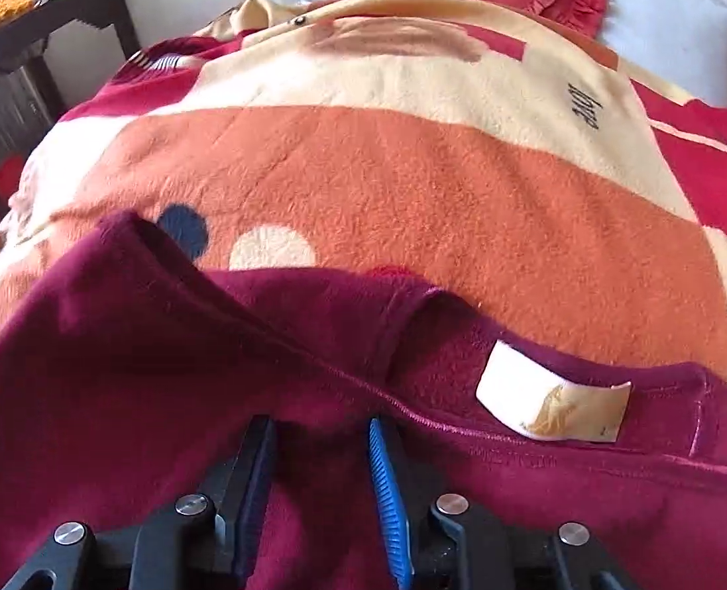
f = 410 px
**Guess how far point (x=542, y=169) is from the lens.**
14.4 cm.

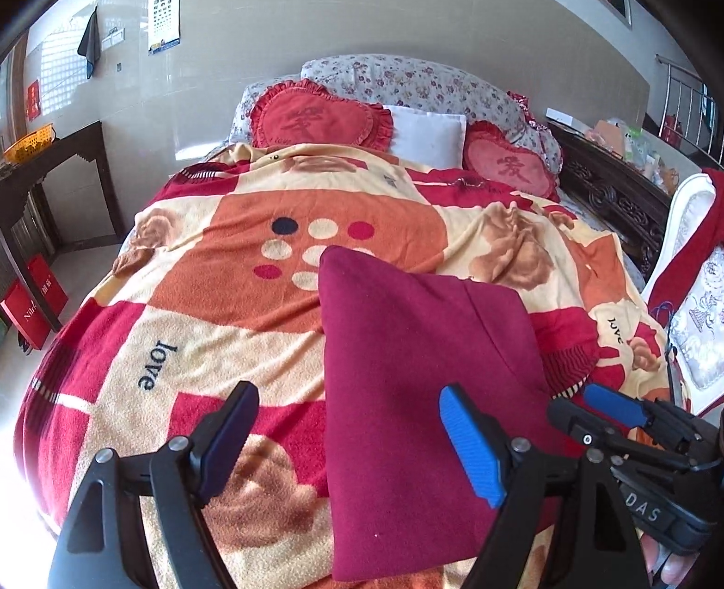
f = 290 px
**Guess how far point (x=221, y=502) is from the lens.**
14.8 cm.

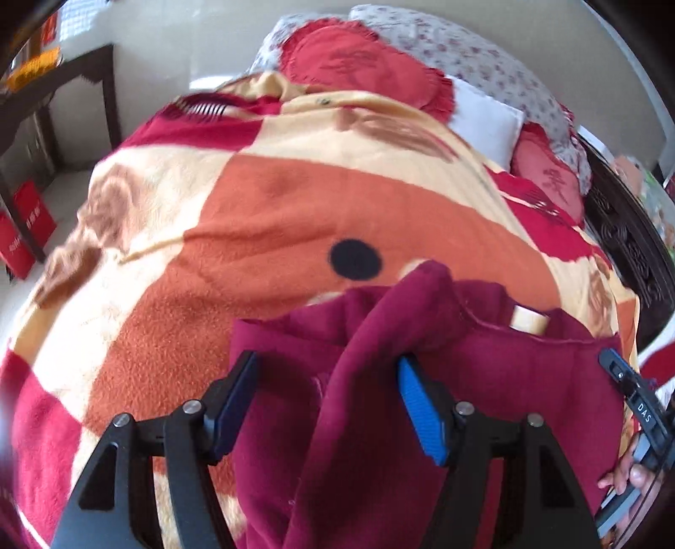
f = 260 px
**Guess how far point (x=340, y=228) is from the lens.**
17.0 cm.

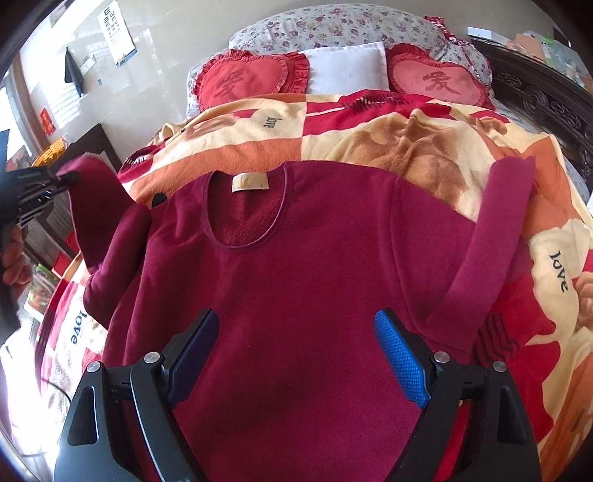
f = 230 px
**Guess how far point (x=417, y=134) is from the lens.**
22.3 cm.

